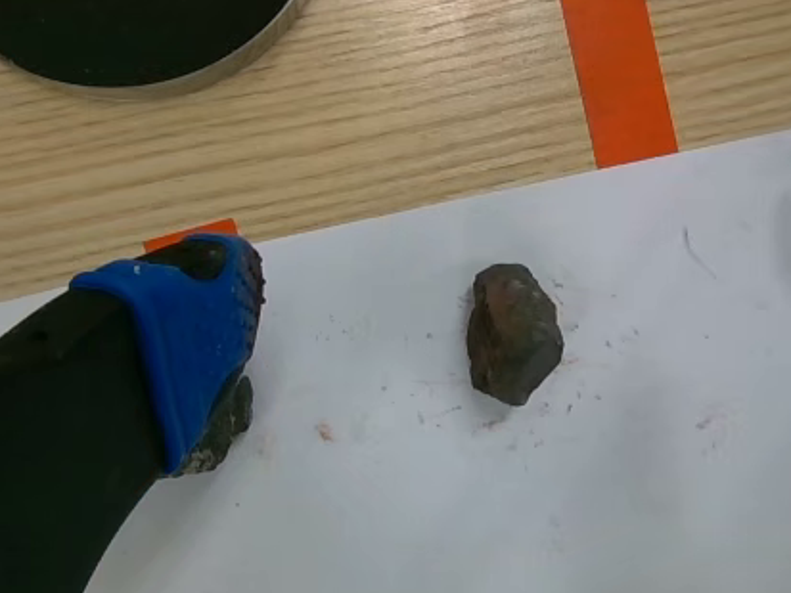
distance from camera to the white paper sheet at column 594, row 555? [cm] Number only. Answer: 17.2
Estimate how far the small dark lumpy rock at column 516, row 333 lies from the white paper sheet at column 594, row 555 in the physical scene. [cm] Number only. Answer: 6.1
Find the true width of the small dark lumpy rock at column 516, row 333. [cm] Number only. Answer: 2.1
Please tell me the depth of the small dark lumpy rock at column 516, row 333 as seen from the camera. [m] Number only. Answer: 0.150
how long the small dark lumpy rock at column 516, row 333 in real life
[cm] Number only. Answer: 3.0
